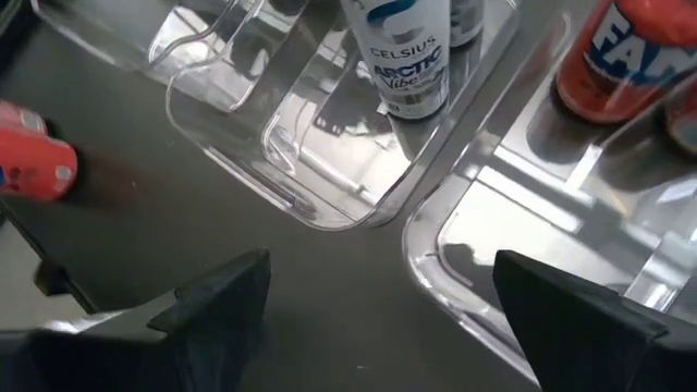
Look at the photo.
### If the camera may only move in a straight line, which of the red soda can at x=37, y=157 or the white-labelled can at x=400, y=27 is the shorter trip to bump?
the white-labelled can

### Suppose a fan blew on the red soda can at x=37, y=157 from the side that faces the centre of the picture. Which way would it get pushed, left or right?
left

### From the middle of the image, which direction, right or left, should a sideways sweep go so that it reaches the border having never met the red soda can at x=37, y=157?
right

